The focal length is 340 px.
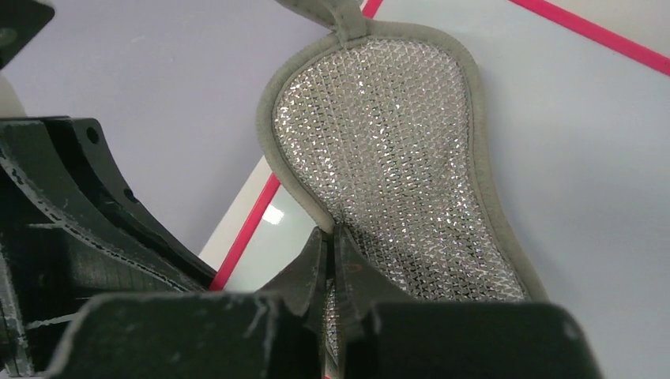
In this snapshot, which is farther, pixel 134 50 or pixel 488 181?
pixel 134 50

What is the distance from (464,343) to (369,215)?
0.361 feet

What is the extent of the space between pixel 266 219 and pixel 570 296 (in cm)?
13.7

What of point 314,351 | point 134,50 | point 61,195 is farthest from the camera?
point 134,50

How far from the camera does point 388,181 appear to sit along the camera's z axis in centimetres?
14.0

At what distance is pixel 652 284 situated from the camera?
14.5 centimetres

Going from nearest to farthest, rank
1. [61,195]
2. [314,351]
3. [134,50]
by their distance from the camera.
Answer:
[314,351], [61,195], [134,50]

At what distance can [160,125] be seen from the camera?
460 mm

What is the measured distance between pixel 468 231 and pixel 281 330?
0.371 feet

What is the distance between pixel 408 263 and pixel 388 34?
0.312 feet

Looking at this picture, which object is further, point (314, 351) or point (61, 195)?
point (61, 195)

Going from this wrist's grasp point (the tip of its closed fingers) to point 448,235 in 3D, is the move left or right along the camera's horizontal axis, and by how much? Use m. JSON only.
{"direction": "right", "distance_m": 0.046}

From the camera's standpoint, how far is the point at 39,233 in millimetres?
123

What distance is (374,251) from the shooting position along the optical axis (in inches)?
5.48

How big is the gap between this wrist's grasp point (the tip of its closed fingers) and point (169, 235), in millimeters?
78

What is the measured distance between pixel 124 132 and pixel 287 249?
1.389 feet

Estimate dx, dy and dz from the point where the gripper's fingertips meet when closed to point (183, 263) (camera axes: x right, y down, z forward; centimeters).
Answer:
(-6.7, 1.4, 0.3)

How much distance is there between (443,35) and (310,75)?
5.8 centimetres

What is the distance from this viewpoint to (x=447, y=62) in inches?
5.55

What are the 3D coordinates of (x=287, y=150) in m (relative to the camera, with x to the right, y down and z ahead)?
(-0.021, -0.018, 0.145)

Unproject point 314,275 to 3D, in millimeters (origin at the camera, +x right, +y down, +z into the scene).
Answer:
(-6, 22, 91)

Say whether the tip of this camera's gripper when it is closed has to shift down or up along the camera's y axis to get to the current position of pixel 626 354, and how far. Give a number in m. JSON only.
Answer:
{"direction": "down", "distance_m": 0.052}

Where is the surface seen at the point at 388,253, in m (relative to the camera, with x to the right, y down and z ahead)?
(0.021, 0.025, 0.138)

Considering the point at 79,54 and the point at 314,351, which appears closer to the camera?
the point at 314,351

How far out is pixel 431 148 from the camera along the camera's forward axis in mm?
139

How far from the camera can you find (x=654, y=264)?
145 millimetres

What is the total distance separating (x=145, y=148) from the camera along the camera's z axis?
0.469 meters
